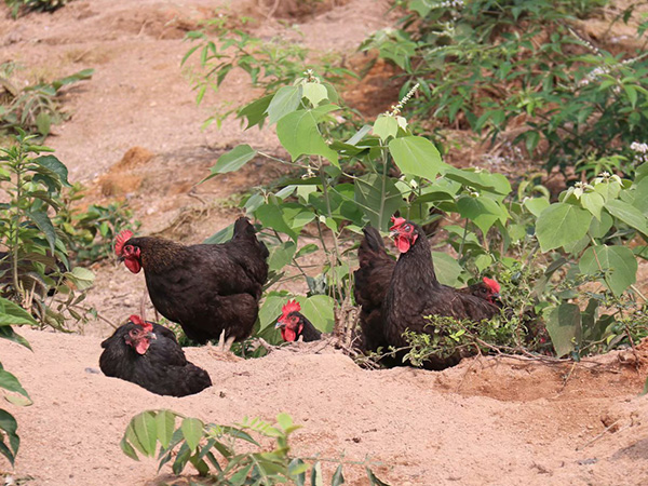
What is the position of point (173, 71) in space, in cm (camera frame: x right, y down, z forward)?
(-190, -216, 2283)

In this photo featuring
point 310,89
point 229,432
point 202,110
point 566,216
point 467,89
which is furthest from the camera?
point 202,110

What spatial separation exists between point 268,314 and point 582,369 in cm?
335

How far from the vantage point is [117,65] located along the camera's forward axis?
23.6 metres

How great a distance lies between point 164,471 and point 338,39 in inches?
697

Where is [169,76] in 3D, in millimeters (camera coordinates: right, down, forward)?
(-1946, -2096, 22734)

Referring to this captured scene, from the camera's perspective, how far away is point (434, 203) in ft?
34.3

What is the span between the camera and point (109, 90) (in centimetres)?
2269

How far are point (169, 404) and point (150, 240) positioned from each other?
12.4 ft

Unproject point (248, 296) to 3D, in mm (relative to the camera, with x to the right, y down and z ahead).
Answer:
(-465, 331, 11203)

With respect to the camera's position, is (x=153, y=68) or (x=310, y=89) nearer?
(x=310, y=89)

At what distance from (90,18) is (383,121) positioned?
17.2 m

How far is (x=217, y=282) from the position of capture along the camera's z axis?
430 inches

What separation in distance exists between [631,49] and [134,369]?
1272cm

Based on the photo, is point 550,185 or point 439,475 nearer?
point 439,475

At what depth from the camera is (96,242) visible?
1719cm

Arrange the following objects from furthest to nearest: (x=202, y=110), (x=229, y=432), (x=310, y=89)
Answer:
(x=202, y=110) → (x=310, y=89) → (x=229, y=432)

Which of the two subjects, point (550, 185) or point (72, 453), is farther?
point (550, 185)

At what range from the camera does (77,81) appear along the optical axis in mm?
23109

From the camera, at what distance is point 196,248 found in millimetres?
11141

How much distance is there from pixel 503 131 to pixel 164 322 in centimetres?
524

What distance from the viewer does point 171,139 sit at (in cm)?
2014

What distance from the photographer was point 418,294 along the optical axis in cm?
875
